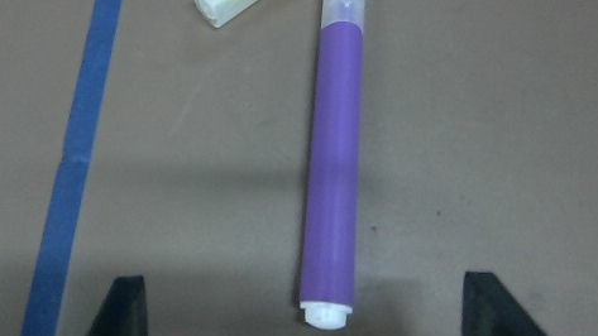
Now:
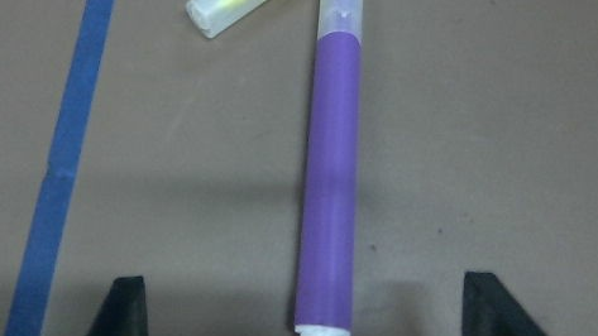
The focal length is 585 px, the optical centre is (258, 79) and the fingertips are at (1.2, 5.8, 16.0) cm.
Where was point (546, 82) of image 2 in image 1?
[543, 69]
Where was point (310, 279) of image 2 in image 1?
[314, 258]
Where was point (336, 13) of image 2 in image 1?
[339, 3]
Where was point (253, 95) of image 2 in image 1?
[259, 83]
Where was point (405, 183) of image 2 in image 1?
[405, 167]
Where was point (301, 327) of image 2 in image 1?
[306, 304]
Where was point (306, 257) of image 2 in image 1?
[310, 238]
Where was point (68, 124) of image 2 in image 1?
[82, 111]
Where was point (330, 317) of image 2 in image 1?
[333, 294]
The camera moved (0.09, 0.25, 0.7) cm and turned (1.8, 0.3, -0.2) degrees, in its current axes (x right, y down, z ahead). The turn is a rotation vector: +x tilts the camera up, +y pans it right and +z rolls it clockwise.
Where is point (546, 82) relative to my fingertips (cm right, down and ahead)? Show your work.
Same point in image 1: (543, 69)
Lens distortion: small
Without the rotation = (543, 69) rotated by (-1.8, -0.3, 0.2) degrees = (539, 88)
Shift in x = 539 - 546 = -7 px, too small to triangulate
Depth by eye ≈ 20.7 cm
Right of the camera = (x - centre x) * depth / focal length = (546 - 258) * 20.7 / 585 = 10.2 cm
Down from the camera = (y - centre y) * depth / focal length = (82 - 79) * 20.7 / 585 = 0.1 cm
Offset = (right, down, depth) - fingertips = (10.2, 0.1, 20.7) - (1.2, 5.8, 16.0) = (9.0, -5.7, 4.7) cm
Is that point where the fingertips would close? no
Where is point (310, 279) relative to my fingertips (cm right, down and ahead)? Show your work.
Same point in image 1: (314, 258)
Lens distortion: small
Without the rotation = (314, 258) rotated by (-1.8, -0.3, 0.2) degrees = (311, 278)
Shift in x = 311 - 310 = 1 px, too small to triangulate
Depth by eye ≈ 16.3 cm
Right of the camera = (x - centre x) * depth / focal length = (310 - 258) * 16.3 / 585 = 1.4 cm
Down from the camera = (y - centre y) * depth / focal length = (279 - 79) * 16.3 / 585 = 5.6 cm
Offset = (right, down, depth) - fingertips = (1.4, 5.6, 16.3) - (1.2, 5.8, 16.0) = (0.2, -0.2, 0.3) cm
Is that point where the fingertips would close? yes
